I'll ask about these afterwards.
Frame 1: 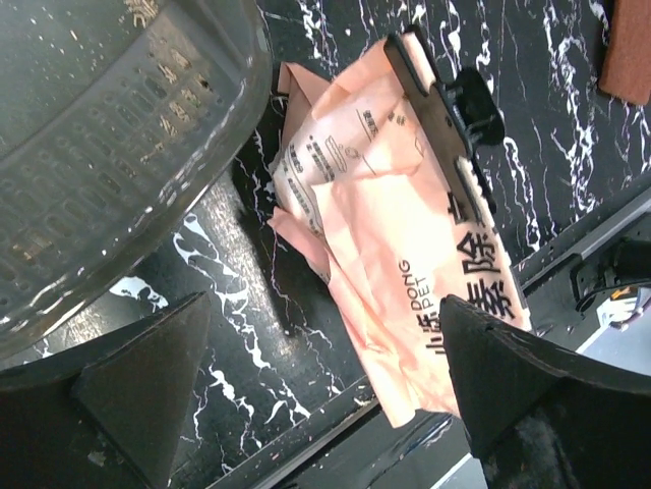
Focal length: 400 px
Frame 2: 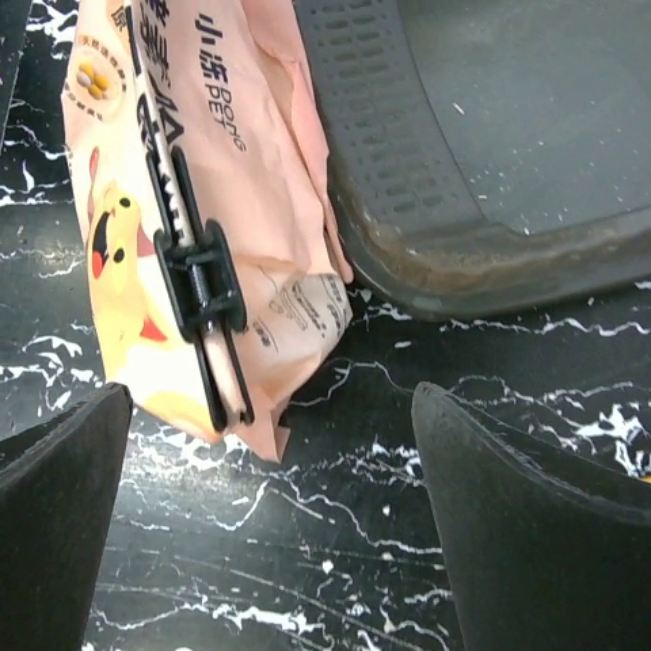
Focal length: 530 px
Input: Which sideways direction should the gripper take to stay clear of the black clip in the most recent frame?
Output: Right.
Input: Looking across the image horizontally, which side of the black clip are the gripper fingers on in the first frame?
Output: Left.
